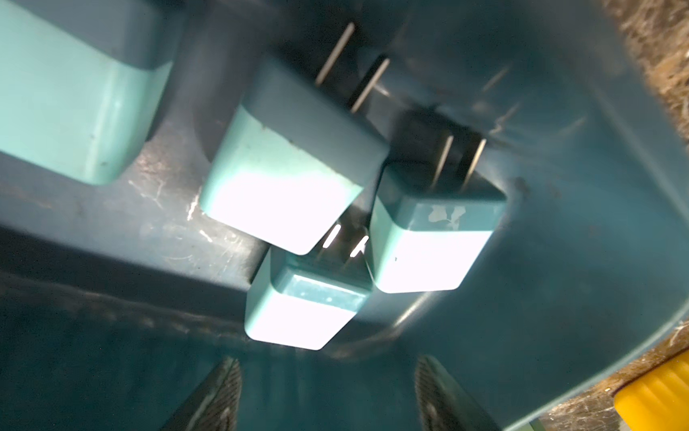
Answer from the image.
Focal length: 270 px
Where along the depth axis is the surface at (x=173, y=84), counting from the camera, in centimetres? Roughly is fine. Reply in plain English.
The surface at (x=173, y=84) appears at a camera distance of 8 cm.
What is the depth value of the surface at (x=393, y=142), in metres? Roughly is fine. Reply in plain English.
The surface at (x=393, y=142) lies at roughly 0.10 m from the camera.
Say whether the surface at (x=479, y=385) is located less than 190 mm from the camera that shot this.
yes
